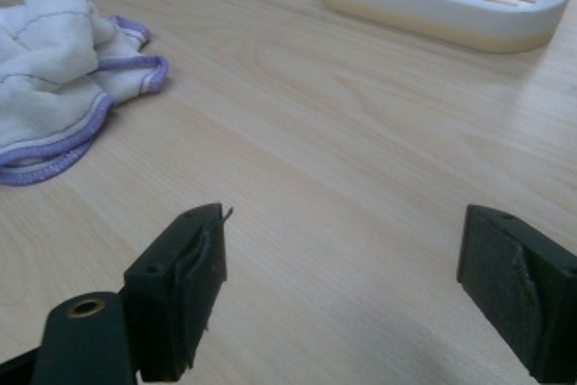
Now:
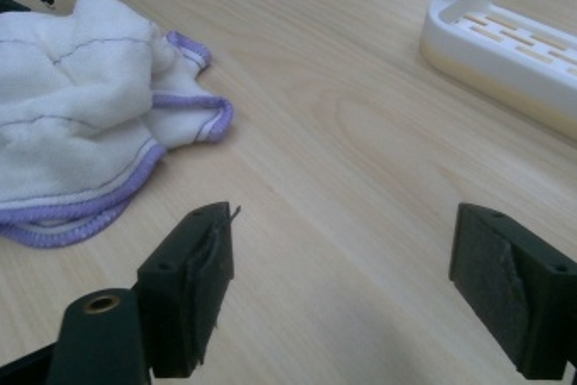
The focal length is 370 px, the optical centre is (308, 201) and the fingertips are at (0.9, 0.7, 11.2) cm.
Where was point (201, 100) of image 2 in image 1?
[139, 59]
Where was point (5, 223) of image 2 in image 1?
out of view
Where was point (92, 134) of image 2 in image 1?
[52, 90]
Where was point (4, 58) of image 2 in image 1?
out of view
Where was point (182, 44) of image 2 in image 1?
[123, 26]
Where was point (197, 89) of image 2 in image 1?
[137, 53]
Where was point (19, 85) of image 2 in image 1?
out of view
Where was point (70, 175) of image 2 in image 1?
[39, 121]
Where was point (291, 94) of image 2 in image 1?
[217, 49]
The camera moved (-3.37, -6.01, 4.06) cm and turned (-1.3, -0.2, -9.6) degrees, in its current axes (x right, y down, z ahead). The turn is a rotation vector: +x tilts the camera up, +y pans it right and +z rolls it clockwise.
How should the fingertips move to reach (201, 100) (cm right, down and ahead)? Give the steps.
In image 1: (139, 59)
Lens distortion: small
Corrected for the turn = (139, 59) rotated by (1.3, 0.2, 9.6) degrees = (166, 23)
Parallax in y = 23 - 100 = -77 px
Pixels from centre = 23 - 201 = -178 px
Depth = (focal length * move down - pixels from centre * move ahead) / parallax = (370 * (-6.01) - (-178) * 4.06) / (-77) = (-2223.7 - (-722.68)) / (-77) = -1501.02 / (-77) = 19.5 cm
Right of the camera = (x - centre x) * depth / focal length = (201 - 308) * 19.5 / 370 = -5.6 cm
Down from the camera = (y - centre y) * depth / focal length = (100 - 201) * 19.5 / 370 = -5.3 cm
From the fingertips = (right, down, depth) - fingertips = (-5.6, -5.3, 19.5) - (0.9, 0.7, 11.2) = (-6.5, -6.0, 8.3) cm
Between the fingers? no
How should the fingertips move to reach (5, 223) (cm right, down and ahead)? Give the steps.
In image 1: out of view, so can't triangulate
Depth by eye ≈ 15.2 cm
Right of the camera ≈ -12.6 cm
Down from the camera ≈ 0.9 cm
From the fingertips = (right, down, depth) - fingertips = (-12.6, 0.9, 15.2) - (0.9, 0.7, 11.2) = (-13.5, 0.2, 4.0) cm
Between the fingers? no
